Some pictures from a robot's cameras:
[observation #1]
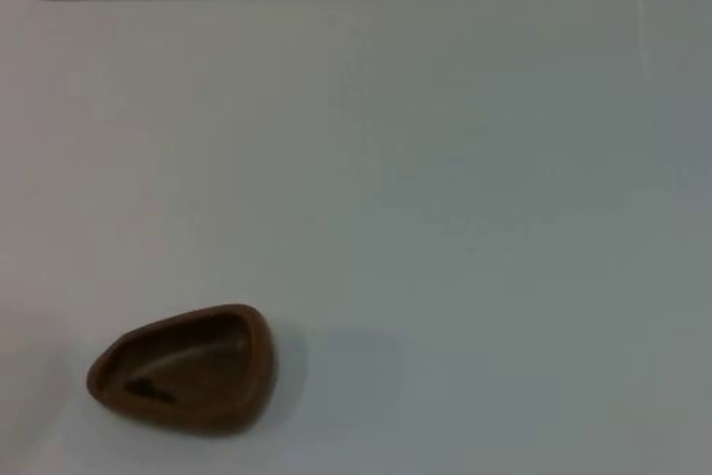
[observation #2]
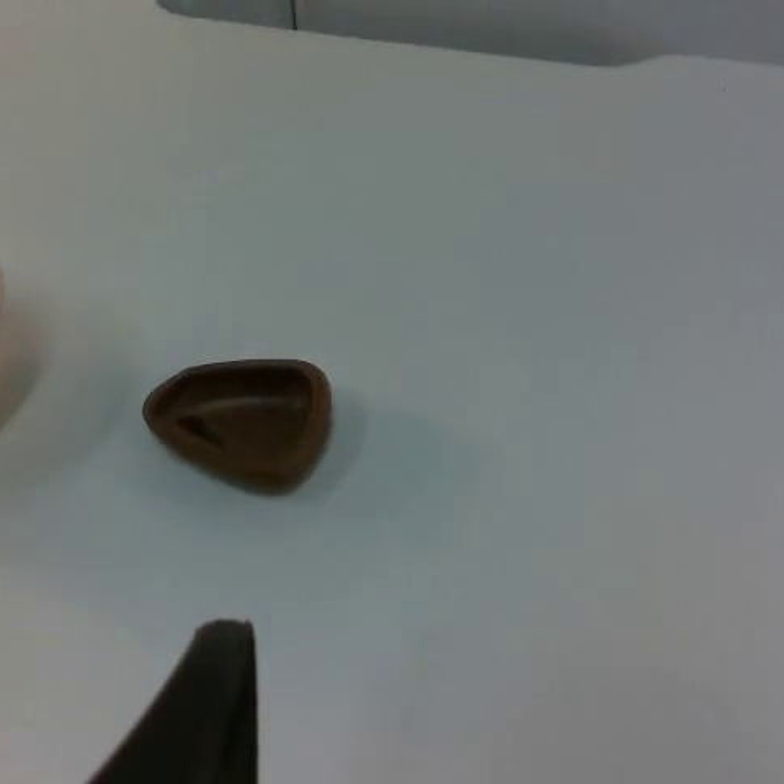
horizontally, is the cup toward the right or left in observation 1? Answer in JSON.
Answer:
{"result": "left"}
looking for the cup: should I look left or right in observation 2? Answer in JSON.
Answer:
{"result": "left"}
